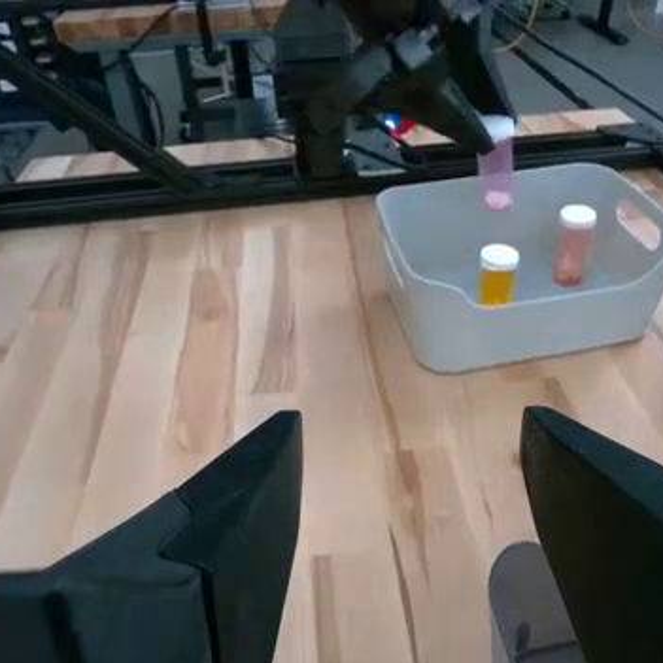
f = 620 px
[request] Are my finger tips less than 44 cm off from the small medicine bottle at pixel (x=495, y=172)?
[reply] yes
